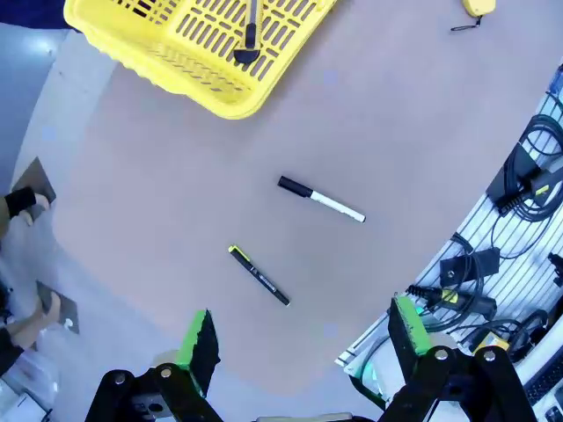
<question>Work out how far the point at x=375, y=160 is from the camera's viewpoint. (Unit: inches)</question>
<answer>Roughly 17.3 in.</answer>
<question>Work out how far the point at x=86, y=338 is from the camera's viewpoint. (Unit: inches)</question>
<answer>Roughly 68.4 in.</answer>
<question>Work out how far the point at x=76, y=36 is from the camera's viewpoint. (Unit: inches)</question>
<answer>Roughly 48.0 in.</answer>
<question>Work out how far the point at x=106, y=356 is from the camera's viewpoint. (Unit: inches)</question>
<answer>Roughly 69.1 in.</answer>
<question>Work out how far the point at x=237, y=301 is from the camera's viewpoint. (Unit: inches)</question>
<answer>Roughly 20.6 in.</answer>
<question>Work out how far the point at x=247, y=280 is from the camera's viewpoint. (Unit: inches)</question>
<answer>Roughly 20.1 in.</answer>
